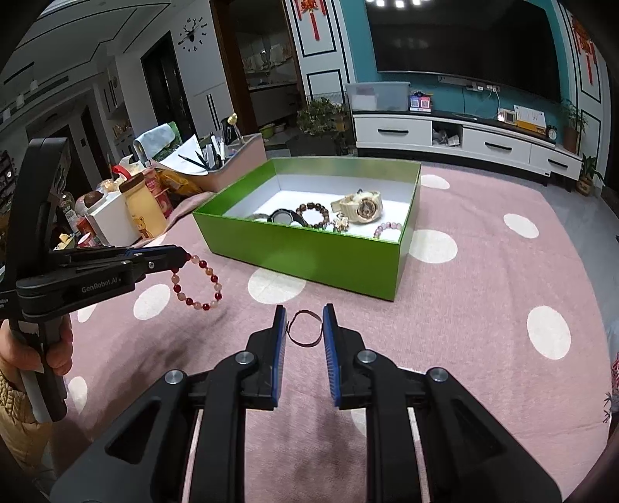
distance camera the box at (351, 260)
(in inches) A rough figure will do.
Approx. 8 inches

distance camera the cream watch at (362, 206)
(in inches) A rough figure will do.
Approx. 13 inches

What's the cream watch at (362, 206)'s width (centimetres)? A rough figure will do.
Approx. 4 centimetres

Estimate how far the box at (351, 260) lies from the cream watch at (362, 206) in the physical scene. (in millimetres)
Approx. 134 millimetres

